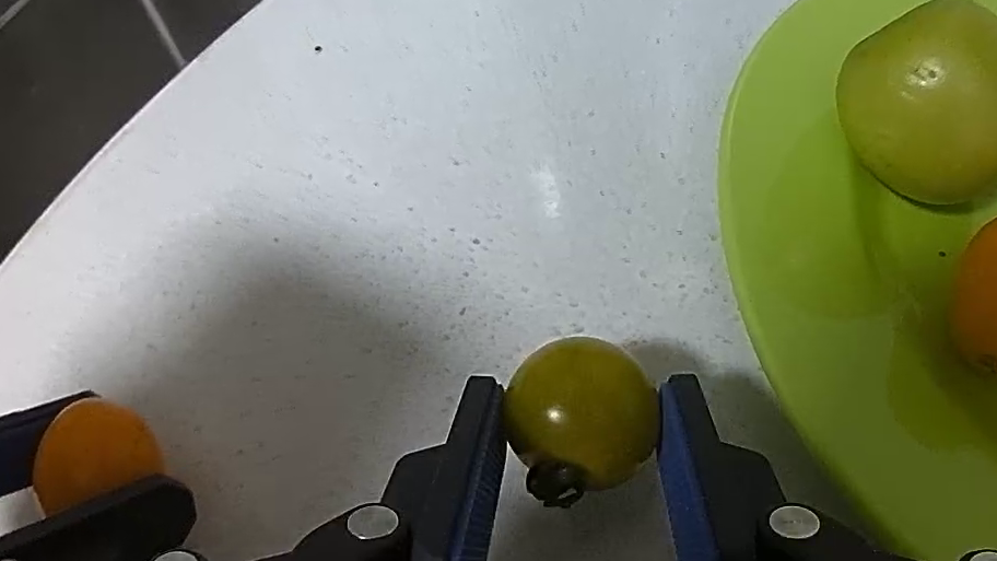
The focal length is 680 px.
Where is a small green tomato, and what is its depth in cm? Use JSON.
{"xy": [579, 410], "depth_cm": 11.1}
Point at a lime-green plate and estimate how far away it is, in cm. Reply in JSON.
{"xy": [801, 226], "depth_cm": 14.5}
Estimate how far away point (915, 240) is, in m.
0.150
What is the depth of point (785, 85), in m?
0.169
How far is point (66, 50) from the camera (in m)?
0.314
